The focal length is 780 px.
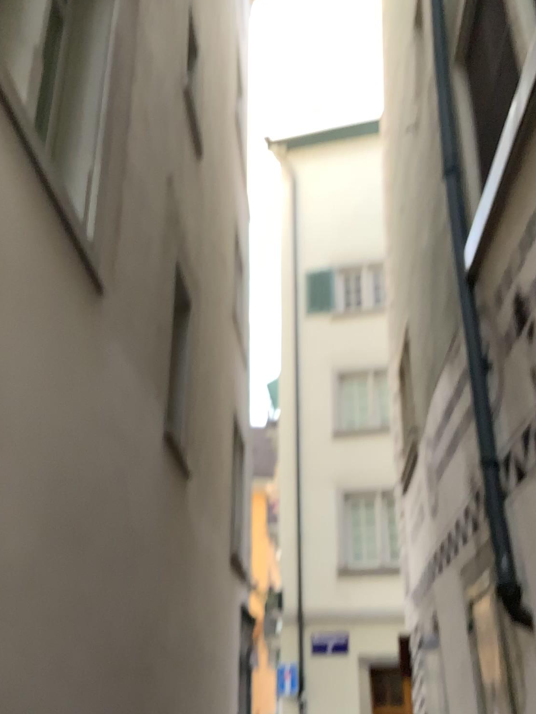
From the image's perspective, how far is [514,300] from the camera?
384 cm

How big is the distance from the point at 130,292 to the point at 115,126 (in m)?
0.91

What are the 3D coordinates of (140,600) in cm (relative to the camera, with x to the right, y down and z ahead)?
(-73, 140, 449)

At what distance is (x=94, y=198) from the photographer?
389cm

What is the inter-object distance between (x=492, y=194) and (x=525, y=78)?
79cm

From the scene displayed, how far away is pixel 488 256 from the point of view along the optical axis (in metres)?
4.33

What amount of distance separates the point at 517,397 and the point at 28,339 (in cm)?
238

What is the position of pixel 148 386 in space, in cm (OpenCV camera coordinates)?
(-74, 19, 489)

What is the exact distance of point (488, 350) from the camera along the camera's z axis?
14.3ft

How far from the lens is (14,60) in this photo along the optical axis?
3.06 m

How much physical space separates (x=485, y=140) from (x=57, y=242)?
2.54 meters

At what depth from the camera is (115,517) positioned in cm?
396

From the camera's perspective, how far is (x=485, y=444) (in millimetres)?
4397

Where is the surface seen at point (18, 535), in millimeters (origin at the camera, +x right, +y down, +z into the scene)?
(-838, 598, 2636)

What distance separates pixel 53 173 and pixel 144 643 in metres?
2.71

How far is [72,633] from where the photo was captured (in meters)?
3.19

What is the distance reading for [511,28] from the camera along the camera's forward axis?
411cm
